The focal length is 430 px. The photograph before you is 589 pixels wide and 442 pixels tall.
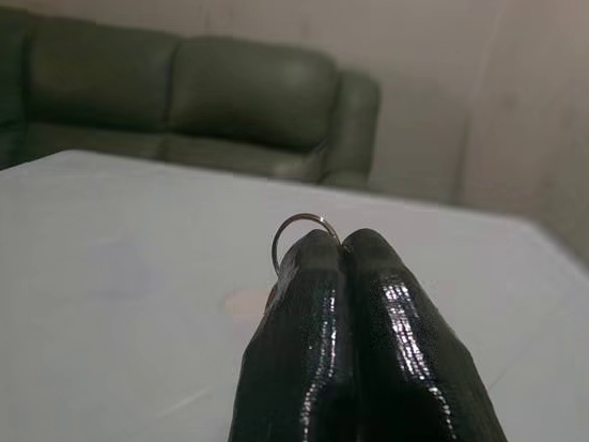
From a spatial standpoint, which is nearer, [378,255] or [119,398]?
[378,255]

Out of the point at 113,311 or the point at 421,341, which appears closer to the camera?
the point at 421,341

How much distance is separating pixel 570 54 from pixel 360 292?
1.14 metres

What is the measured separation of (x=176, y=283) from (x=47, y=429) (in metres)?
0.16

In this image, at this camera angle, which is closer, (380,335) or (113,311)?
(380,335)

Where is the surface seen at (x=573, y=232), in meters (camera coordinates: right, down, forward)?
(0.566, 0.024, 0.855)

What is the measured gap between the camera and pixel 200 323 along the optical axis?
310mm

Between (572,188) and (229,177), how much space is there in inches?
27.92

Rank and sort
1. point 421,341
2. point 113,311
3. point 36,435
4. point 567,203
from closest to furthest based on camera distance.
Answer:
point 421,341, point 36,435, point 113,311, point 567,203

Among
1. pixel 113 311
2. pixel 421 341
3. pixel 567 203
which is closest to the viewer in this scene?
pixel 421 341

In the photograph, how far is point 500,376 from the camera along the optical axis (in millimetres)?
305

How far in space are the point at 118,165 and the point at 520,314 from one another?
0.74 m

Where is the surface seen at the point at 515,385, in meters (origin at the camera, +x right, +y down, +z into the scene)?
(0.157, 0.117, 0.298)

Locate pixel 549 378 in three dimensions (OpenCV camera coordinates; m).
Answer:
(0.190, 0.117, 0.312)

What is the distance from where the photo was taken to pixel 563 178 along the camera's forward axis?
90.6cm

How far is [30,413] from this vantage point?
0.22m

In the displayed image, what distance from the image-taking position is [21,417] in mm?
217

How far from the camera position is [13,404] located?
22.3 cm

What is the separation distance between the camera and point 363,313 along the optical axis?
0.224 ft

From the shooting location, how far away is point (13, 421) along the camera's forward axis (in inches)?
8.43

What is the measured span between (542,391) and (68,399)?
1.002 ft

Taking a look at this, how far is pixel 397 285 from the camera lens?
0.07 metres

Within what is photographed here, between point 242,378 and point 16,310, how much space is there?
0.30 m
